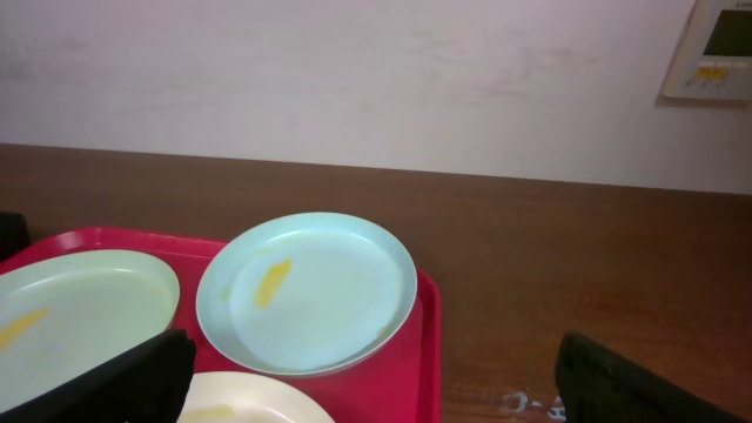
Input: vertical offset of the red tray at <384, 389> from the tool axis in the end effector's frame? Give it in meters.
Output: down by 0.160m
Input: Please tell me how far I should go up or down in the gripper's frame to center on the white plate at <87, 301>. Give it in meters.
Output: down by 0.145m
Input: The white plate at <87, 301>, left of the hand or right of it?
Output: left
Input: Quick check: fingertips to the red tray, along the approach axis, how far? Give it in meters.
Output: 0.123m
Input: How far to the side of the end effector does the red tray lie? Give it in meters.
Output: right by 0.008m
